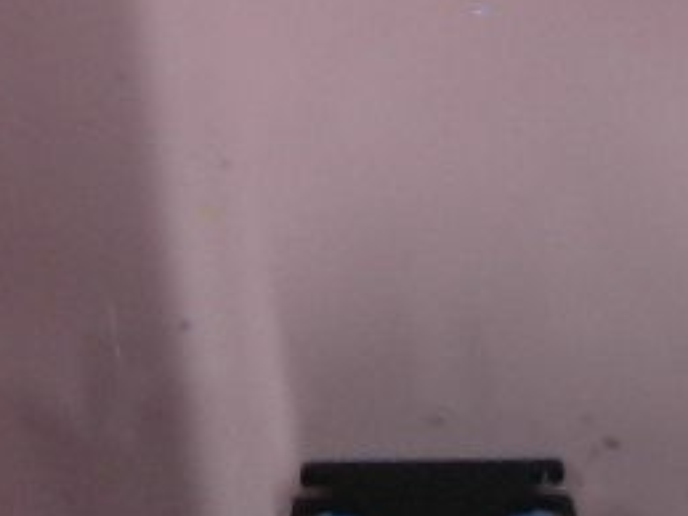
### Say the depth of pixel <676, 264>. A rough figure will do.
It's about 0.14 metres away.

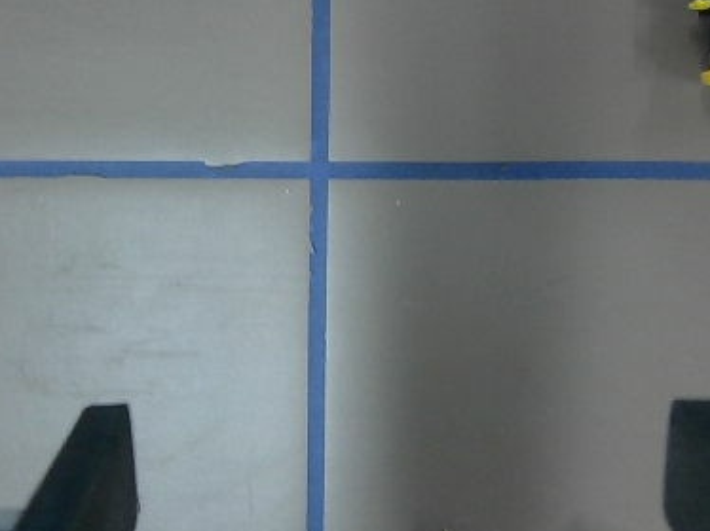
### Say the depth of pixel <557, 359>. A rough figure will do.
It's about 0.49 metres away.

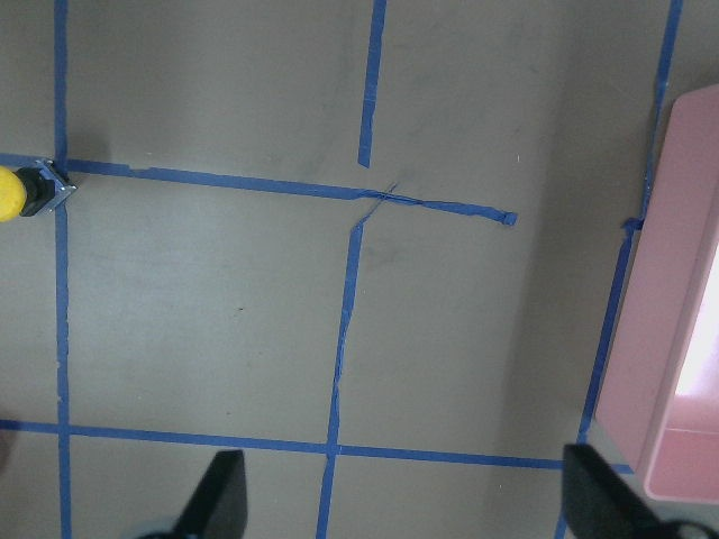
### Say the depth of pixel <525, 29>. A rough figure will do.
It's about 0.42 metres away.

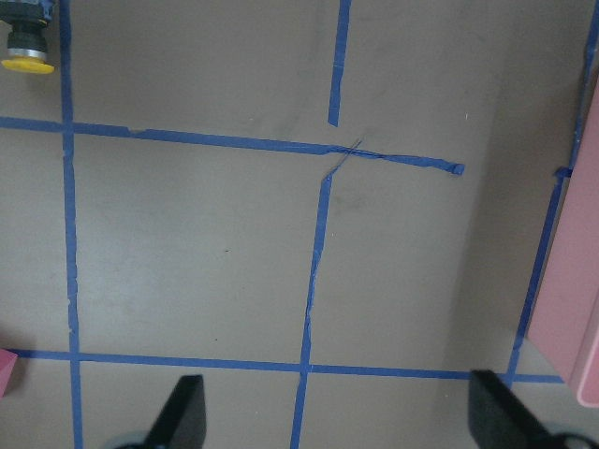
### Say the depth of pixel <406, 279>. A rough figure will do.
It's about 0.46 metres away.

